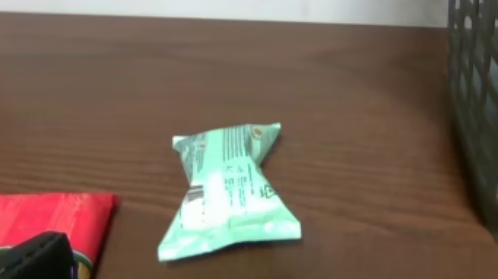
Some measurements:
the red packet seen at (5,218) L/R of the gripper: left
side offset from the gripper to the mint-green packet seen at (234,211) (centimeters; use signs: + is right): -4
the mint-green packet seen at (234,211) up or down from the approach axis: down
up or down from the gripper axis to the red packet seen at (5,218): down
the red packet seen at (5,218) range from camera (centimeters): 30
